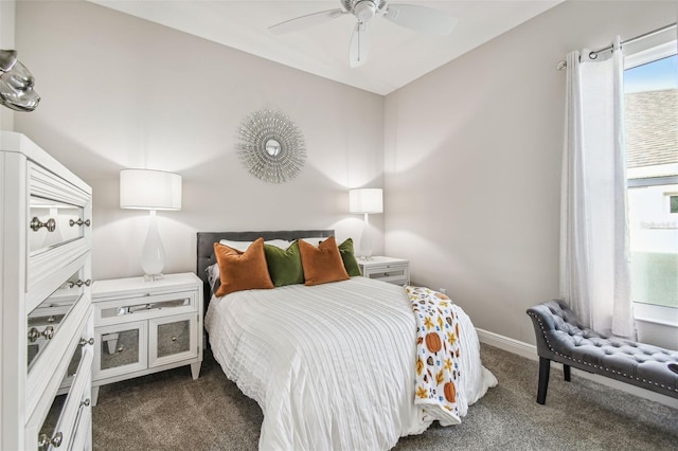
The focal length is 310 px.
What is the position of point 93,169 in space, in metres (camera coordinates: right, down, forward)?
(-1.93, -0.44, 2.45)

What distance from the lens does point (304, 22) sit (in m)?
2.12

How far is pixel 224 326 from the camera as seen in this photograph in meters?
2.07

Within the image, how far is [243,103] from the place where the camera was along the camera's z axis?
313cm

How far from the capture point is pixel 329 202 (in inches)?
147

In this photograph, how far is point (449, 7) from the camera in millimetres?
2523

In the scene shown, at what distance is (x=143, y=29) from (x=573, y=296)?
4.05 metres

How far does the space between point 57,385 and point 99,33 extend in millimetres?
2782

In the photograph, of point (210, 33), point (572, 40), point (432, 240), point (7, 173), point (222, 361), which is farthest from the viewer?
point (432, 240)

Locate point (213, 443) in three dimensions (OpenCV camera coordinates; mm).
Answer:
(-671, 1164, 1664)

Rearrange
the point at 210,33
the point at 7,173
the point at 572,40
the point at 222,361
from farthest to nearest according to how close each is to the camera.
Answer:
the point at 210,33 → the point at 572,40 → the point at 222,361 → the point at 7,173

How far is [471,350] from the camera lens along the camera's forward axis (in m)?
1.97

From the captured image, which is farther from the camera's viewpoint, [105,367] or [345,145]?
[345,145]

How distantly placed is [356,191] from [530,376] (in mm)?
2379

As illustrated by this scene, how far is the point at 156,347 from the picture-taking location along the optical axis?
85.4 inches

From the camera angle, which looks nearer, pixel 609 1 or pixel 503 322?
pixel 609 1

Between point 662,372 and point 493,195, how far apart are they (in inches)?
68.8

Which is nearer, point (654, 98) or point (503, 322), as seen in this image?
point (654, 98)

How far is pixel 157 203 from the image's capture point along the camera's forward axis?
2.34 m

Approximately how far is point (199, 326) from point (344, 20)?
2786mm

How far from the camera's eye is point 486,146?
3.01 m

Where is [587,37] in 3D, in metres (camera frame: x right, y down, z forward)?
(1.86, -1.40, 2.32)

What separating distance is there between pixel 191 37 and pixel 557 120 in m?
3.25
